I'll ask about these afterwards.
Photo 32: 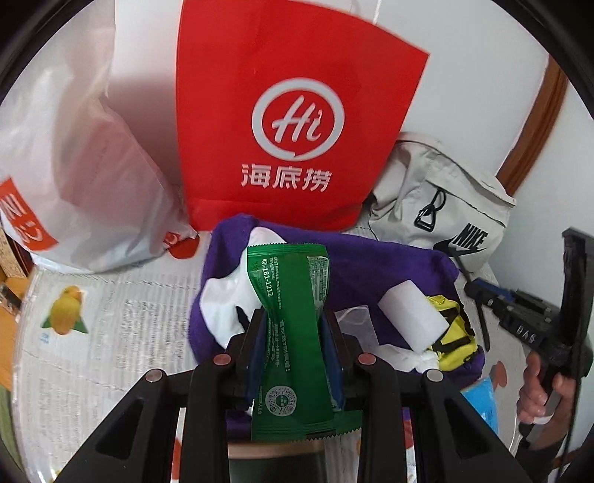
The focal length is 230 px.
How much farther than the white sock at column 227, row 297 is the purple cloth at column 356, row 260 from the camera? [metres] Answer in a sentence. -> Along the depth axis, the purple cloth at column 356, row 260 lies beyond the white sock at column 227, row 297 by 0.107 m.
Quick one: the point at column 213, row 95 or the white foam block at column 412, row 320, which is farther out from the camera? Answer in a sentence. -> Of the white foam block at column 412, row 320 and the point at column 213, row 95, the camera is farther from the white foam block at column 412, row 320.
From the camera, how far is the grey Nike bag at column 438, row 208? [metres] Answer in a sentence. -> The grey Nike bag at column 438, row 208 sits 0.269 m from the camera.
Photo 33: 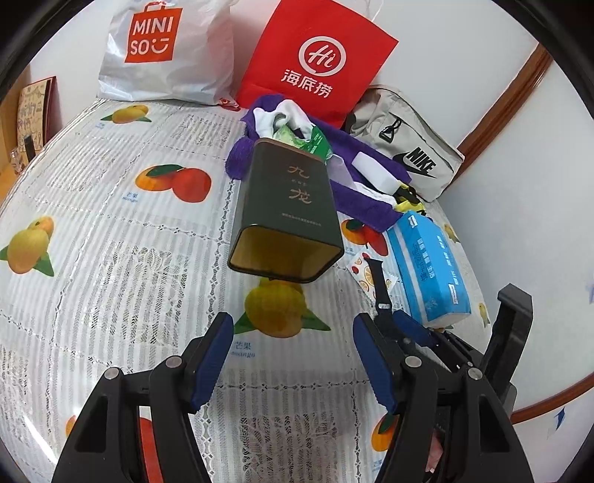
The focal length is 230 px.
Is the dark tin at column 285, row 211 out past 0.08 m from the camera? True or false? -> true
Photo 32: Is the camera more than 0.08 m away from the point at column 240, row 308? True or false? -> true
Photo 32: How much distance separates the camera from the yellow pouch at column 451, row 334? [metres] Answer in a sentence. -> The yellow pouch at column 451, row 334 sits 0.227 m from the camera.
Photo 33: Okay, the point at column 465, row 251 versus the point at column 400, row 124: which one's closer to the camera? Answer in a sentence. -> When the point at column 465, row 251 and the point at column 400, row 124 are compared by distance to the camera, the closer is the point at column 400, row 124.
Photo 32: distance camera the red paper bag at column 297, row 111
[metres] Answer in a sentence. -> The red paper bag at column 297, row 111 sits 0.173 m from the camera.
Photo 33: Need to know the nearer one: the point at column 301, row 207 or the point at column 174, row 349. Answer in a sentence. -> Of the point at column 301, row 207 and the point at column 174, row 349, the one in front from the camera's view is the point at column 174, row 349.
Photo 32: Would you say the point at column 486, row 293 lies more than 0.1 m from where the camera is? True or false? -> true
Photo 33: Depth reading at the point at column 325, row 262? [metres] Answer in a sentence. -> Along the camera's viewing axis, the point at column 325, row 262 is 0.182 m out.
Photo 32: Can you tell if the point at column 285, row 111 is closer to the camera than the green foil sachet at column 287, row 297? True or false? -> false
